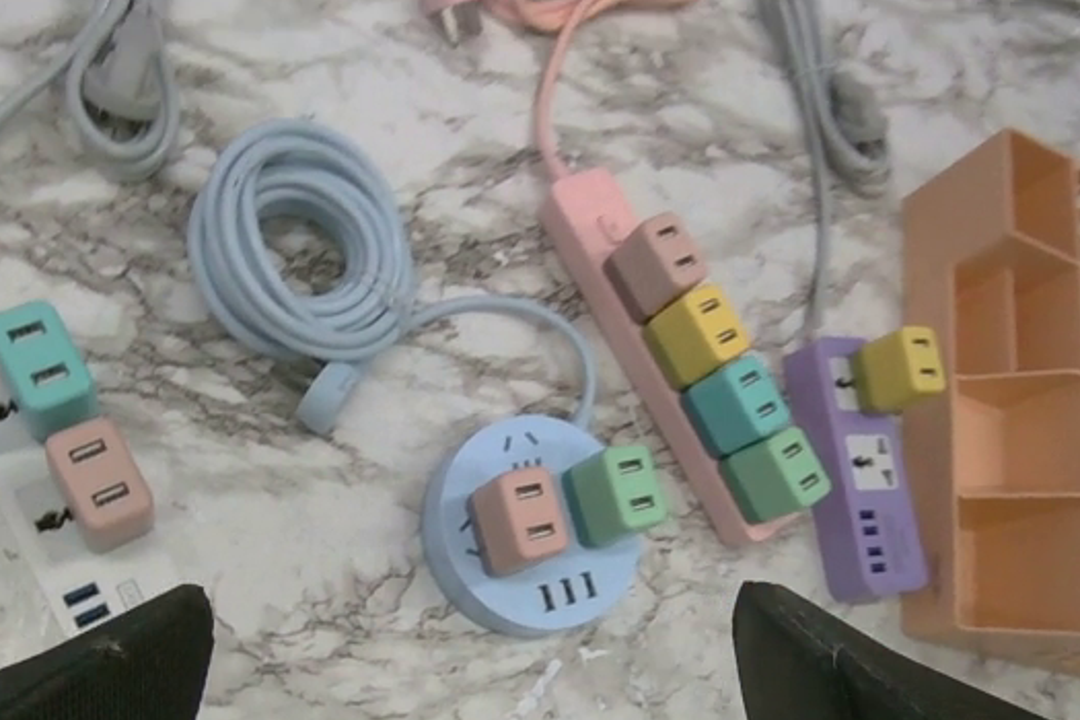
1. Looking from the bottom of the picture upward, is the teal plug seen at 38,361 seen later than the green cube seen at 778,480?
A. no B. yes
B.
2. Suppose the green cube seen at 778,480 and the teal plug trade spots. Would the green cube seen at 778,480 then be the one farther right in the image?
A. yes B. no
B.
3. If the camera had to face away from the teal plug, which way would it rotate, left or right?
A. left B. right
B.
